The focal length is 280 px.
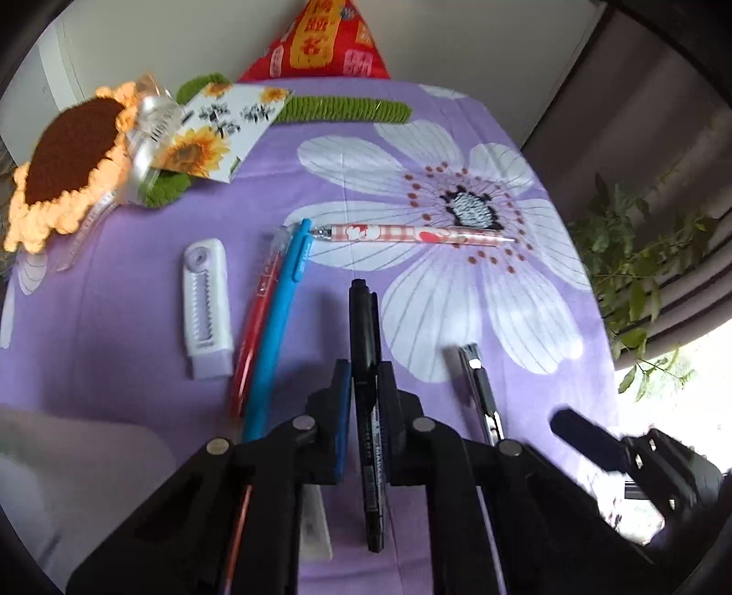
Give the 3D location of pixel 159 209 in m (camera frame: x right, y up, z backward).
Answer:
(-0.150, 0.064, -0.154)

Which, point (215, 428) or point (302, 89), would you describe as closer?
point (215, 428)

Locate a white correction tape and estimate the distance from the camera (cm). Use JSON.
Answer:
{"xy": [206, 306], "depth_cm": 12.5}

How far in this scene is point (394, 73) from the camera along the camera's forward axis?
1.351 ft

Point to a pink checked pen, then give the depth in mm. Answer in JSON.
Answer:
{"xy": [411, 233], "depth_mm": 168}

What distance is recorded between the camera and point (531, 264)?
0.187 metres

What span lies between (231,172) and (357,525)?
8.45 inches

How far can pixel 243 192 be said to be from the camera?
0.170 metres

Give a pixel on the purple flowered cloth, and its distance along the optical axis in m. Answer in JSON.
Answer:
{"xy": [525, 366], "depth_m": 0.154}

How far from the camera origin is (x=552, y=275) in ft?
0.615

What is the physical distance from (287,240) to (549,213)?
0.756 feet

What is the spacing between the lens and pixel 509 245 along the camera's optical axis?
0.190m

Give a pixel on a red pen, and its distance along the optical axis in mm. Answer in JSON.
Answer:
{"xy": [256, 320], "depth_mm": 134}

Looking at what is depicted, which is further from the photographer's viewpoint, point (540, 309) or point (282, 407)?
point (540, 309)

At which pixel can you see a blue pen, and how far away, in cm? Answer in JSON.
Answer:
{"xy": [279, 320], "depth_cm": 13.5}

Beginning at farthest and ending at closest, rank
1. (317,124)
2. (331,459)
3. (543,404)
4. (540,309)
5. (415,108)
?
1. (415,108)
2. (317,124)
3. (540,309)
4. (543,404)
5. (331,459)

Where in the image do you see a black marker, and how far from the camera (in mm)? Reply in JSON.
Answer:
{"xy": [363, 330], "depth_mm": 127}

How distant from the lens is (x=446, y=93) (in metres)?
0.275

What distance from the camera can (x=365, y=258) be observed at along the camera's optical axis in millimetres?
165

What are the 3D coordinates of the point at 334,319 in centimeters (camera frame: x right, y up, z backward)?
(-1.8, -1.1, -14.8)

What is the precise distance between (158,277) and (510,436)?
23.4 cm

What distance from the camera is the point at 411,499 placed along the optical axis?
0.116 metres
